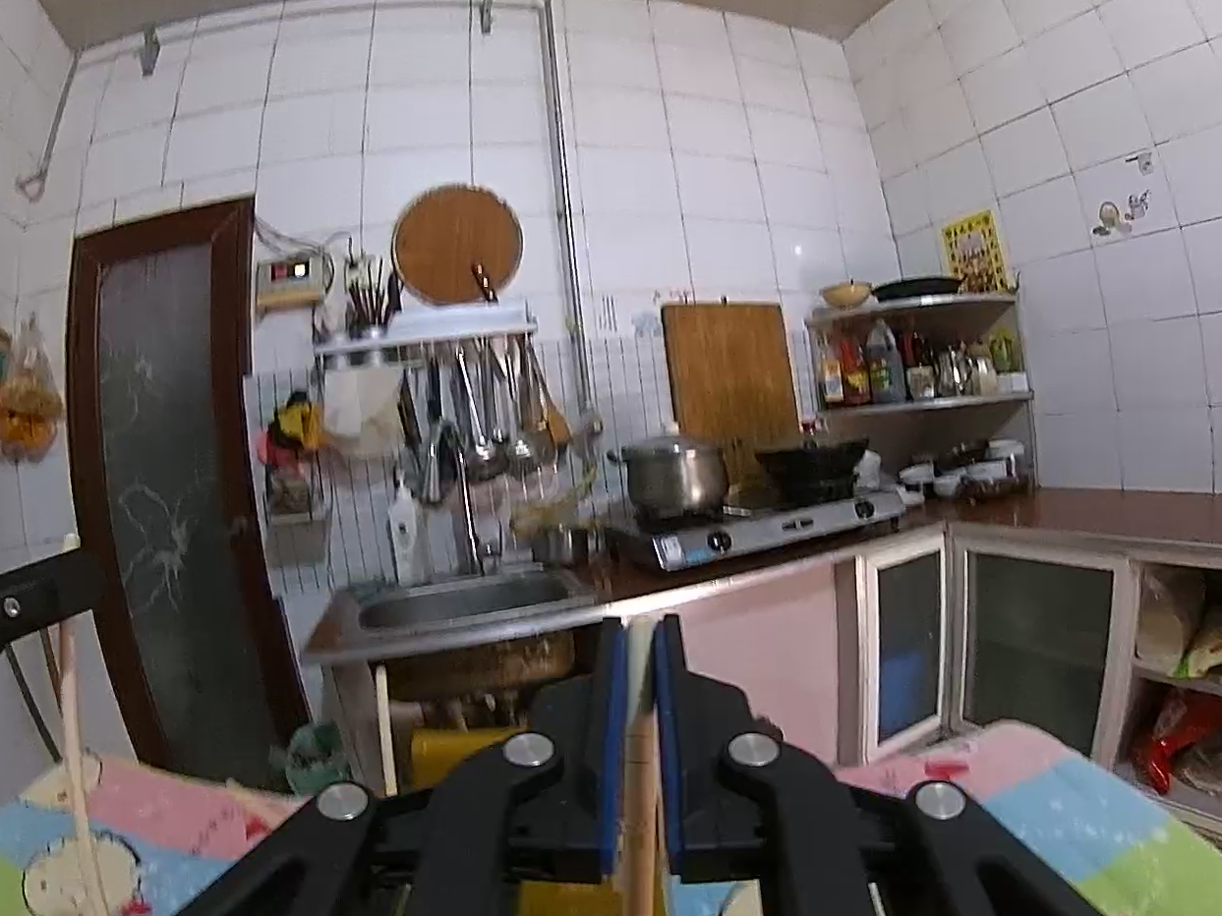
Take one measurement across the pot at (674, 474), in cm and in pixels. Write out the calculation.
Real size ≈ 23.5 cm
Edges: (627, 492), (724, 462)
Size in the image = √((724 - 627)² + (492 - 462)²) = 102 px
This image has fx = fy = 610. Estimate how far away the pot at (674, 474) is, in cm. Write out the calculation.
Distance = focal length × real size / size in the image = 610 × 23.5 / 102 = 140.5 cm
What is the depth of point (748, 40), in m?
1.903
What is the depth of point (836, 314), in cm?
186.0
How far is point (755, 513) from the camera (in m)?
1.397
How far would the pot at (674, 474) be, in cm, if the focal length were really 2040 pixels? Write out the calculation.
Distance = focal length × real size / size in the image = 2040 × 23.5 / 102 = 470.0 cm
